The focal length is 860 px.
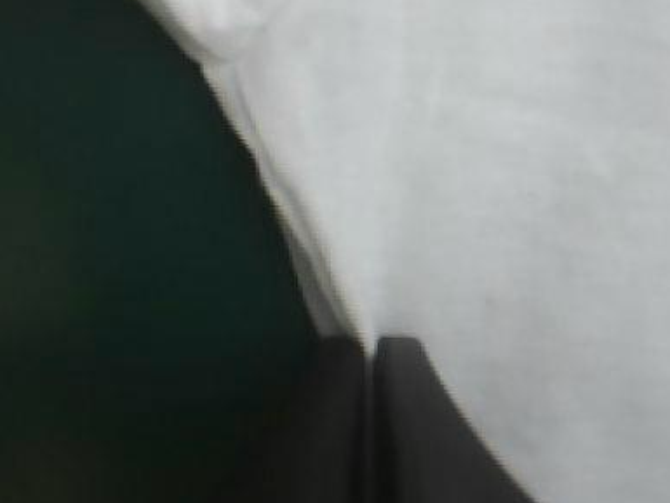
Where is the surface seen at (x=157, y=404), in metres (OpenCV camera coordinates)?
(-0.025, 0.021, 0.126)

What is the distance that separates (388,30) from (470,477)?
65 millimetres

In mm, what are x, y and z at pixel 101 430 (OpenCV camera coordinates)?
(-33, 25, 126)

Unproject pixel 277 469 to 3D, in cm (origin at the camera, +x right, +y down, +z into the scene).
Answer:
(-0.5, 2.1, 8.6)

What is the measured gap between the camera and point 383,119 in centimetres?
12.2

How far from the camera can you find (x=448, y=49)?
122mm

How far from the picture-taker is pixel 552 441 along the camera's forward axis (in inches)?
5.17

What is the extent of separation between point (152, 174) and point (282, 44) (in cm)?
2.6

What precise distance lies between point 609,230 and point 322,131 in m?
0.04

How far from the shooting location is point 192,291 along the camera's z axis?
0.12 m

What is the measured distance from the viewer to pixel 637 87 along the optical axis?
0.407ft

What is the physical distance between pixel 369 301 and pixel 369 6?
4.2cm

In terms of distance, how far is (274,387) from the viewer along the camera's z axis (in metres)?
0.13

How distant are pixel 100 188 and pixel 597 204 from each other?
0.07 m

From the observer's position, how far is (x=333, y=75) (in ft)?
0.40

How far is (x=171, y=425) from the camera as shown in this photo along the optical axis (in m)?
0.13

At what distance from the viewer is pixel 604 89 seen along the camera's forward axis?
0.406ft

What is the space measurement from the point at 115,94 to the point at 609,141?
0.233ft
